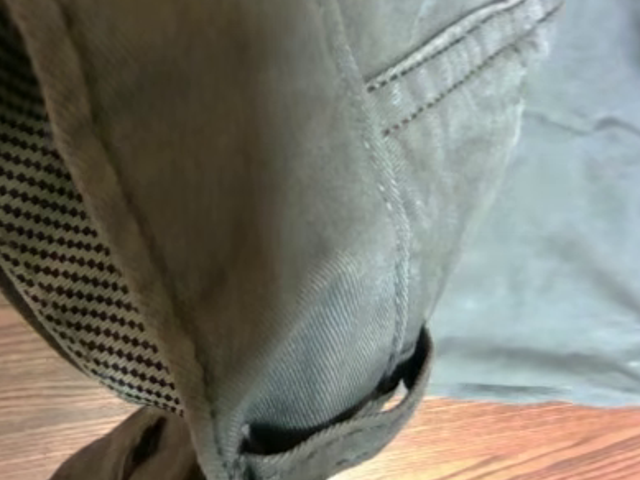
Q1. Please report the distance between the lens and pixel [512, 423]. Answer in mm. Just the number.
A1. 388

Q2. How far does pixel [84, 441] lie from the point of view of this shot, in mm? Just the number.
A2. 302

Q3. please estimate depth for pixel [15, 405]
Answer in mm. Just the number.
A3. 285

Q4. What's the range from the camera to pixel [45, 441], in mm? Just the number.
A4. 295

